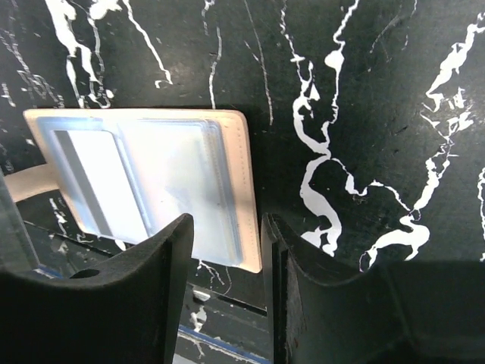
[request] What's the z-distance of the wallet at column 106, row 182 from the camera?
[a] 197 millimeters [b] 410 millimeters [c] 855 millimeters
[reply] a
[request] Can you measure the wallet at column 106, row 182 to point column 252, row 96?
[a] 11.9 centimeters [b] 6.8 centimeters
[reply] a
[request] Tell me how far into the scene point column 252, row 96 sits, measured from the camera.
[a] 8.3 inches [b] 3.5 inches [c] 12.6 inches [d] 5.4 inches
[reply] d
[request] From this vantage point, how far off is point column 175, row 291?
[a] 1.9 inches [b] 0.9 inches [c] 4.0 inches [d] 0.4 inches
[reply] c
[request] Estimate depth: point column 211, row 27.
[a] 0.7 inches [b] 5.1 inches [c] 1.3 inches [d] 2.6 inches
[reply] b
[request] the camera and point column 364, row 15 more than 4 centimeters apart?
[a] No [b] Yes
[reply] b
